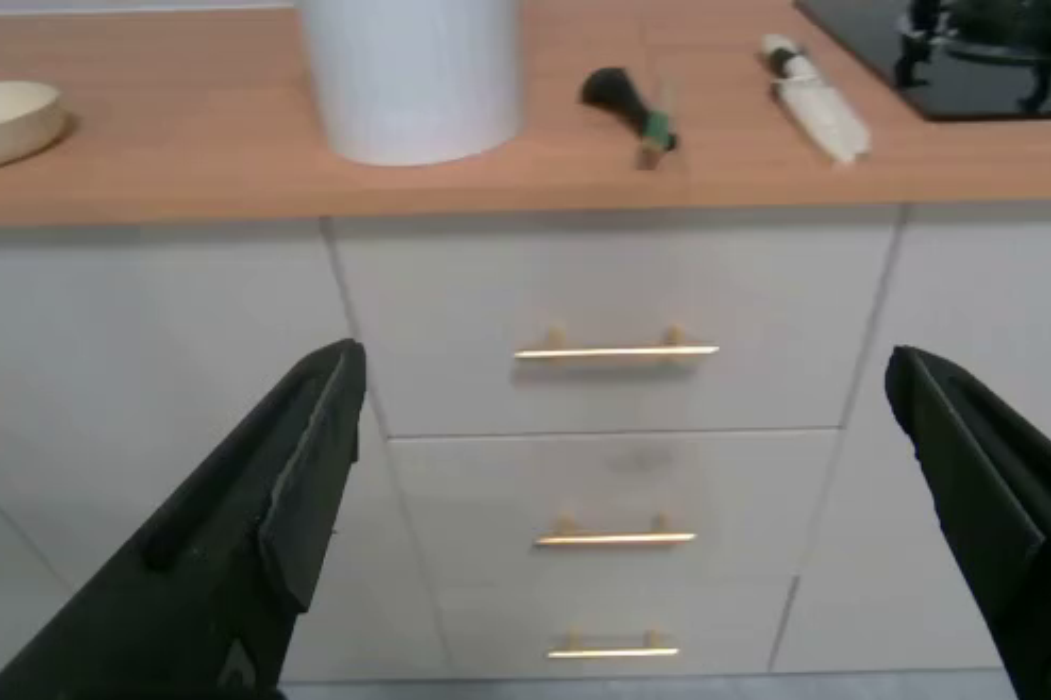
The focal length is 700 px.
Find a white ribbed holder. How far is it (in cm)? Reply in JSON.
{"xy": [415, 60], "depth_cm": 42.6}
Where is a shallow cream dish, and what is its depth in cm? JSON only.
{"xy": [13, 120], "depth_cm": 46.6}
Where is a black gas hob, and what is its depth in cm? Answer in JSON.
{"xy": [988, 60], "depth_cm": 55.3}
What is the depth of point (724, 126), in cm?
49.0
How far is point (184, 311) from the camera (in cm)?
51.4
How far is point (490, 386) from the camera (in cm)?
57.0
